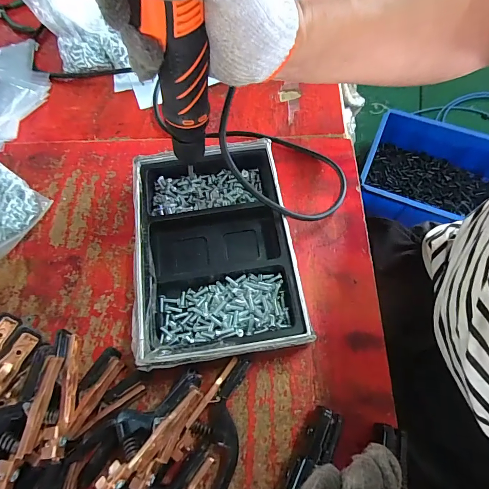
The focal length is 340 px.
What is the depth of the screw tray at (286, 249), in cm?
35.7
